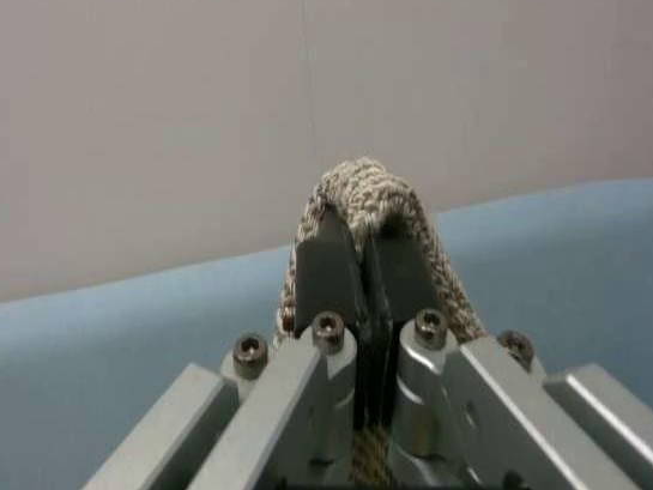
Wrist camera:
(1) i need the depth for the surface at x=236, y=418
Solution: 69 mm.
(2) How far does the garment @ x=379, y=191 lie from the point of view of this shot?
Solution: 131 mm.
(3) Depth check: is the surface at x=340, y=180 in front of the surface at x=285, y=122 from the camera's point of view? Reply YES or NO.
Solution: YES.
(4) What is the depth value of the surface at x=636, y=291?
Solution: 664 mm.
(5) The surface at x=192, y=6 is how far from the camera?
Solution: 607 mm.
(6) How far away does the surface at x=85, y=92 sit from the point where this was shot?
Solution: 599 mm.
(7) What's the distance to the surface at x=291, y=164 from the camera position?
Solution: 682 mm.
